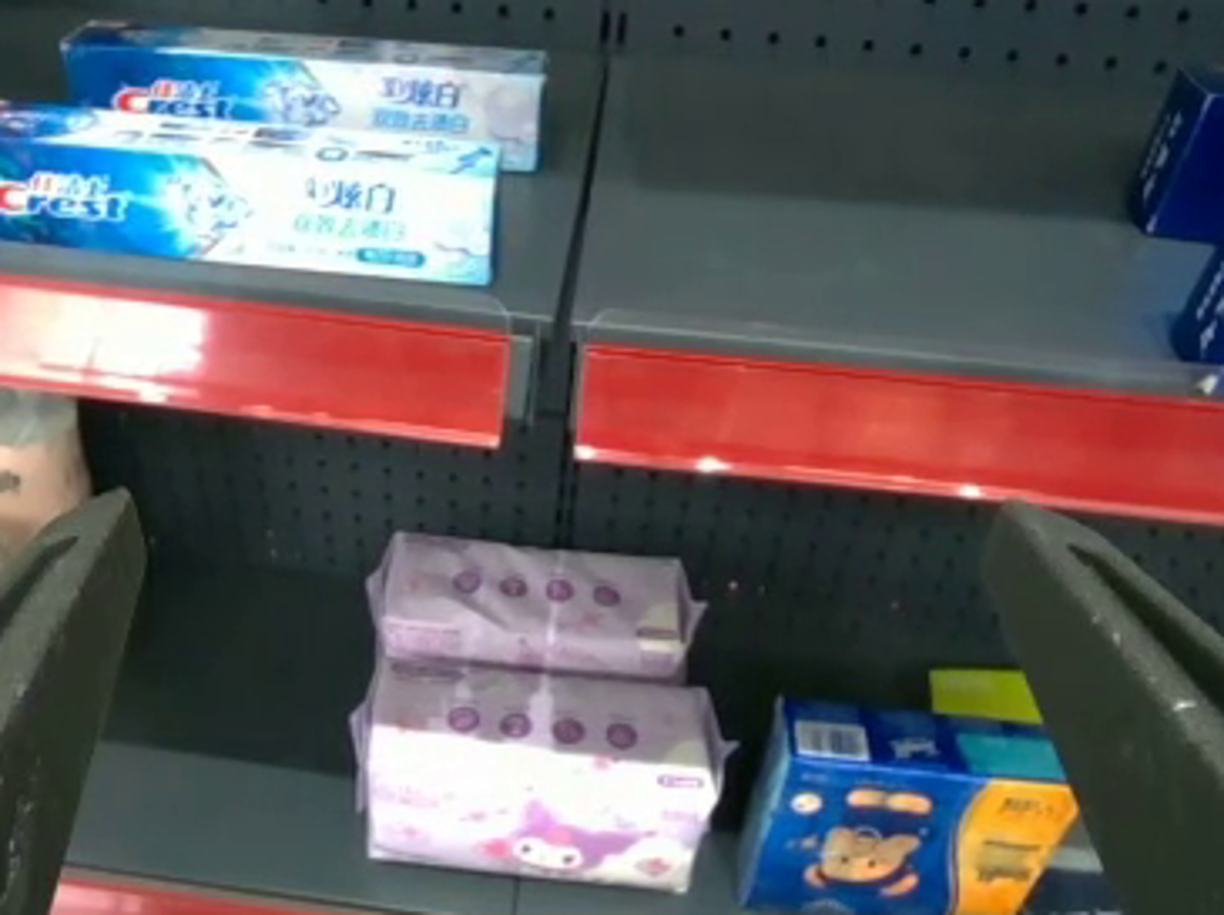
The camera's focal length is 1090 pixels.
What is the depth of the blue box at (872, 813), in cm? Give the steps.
Actual size ≈ 16.7 cm
Edge pixels: (754, 801), (1064, 835)
Size in pixels = sqrt((1064 - 754)^2 + (835 - 801)^2) = 312 px
Distance = focal length * actual size / size in pixels = 1090 * 16.7 / 312 = 58.3 cm
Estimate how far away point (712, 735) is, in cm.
63.8
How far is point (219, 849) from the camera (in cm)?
66.6
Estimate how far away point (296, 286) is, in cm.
37.8
